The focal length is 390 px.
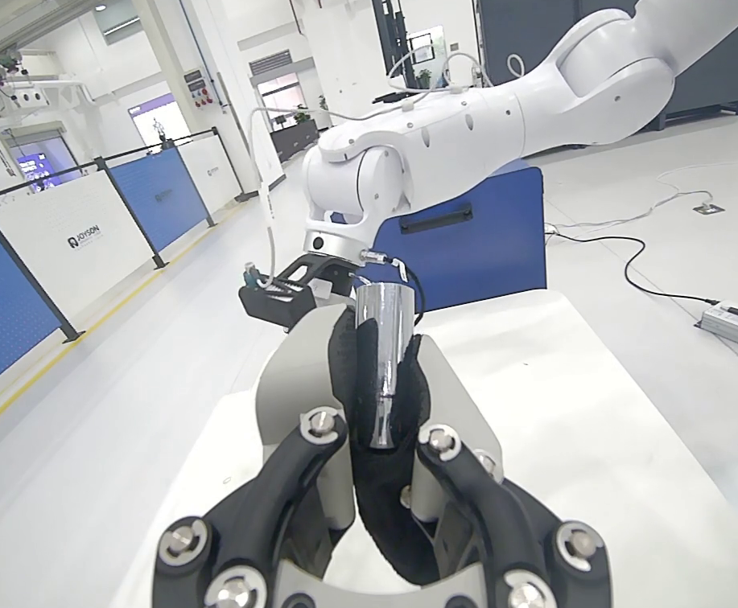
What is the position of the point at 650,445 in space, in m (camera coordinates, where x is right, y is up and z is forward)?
(0.310, -0.153, 0.390)

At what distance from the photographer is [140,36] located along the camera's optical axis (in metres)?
5.949

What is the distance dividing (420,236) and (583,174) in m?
3.017

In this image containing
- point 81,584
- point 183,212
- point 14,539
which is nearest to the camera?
point 81,584

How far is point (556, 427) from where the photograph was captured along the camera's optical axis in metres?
0.448

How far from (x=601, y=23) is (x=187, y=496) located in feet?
2.248

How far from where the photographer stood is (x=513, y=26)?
10.392ft

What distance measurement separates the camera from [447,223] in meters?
0.741

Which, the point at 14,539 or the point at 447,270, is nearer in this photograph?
the point at 447,270

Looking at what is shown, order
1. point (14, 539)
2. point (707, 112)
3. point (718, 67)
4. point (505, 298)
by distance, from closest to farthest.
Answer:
point (505, 298) < point (14, 539) < point (718, 67) < point (707, 112)

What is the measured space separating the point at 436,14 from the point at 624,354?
6.430m

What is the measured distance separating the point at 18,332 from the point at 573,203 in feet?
13.189

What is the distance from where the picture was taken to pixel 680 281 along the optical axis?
5.259 ft

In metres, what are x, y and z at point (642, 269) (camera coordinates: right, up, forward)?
(1.292, 0.166, 1.764)

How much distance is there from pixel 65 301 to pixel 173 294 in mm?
823

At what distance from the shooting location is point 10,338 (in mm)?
2634

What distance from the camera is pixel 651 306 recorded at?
1519 mm

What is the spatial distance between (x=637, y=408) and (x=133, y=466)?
5.885 ft

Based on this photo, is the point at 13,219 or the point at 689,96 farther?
the point at 689,96

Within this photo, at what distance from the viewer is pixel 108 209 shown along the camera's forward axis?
3.771 m

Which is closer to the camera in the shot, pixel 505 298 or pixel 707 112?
pixel 505 298

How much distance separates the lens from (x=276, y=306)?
1.151 feet

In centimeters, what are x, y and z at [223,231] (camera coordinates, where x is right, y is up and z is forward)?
(-183.1, 91.0, 499.7)
